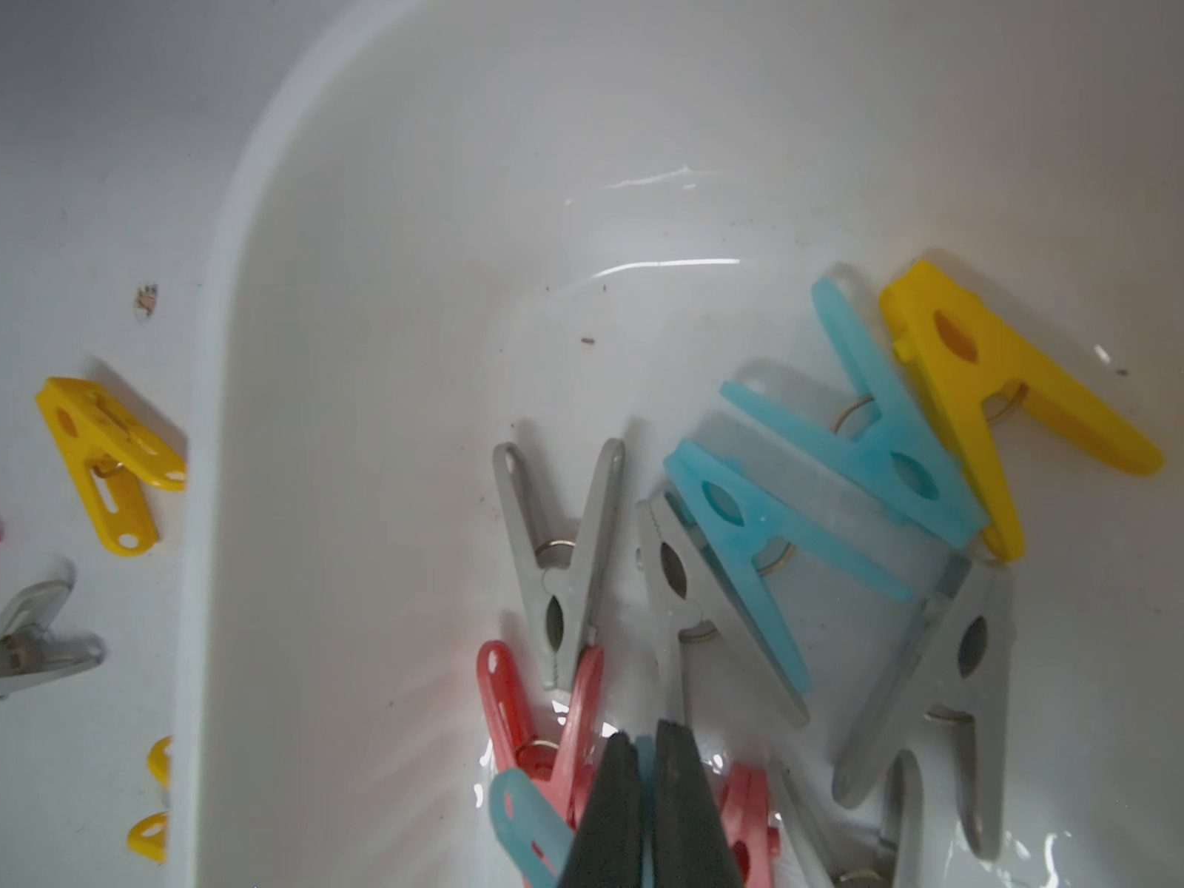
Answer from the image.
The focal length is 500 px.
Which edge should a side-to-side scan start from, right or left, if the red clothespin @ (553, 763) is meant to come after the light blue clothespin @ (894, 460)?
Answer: Right
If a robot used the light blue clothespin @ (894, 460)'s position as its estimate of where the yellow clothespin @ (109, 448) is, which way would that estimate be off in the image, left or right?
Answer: Right
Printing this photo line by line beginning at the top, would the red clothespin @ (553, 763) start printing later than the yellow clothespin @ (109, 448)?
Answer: Yes
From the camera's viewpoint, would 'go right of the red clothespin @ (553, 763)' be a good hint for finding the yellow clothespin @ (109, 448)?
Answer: No
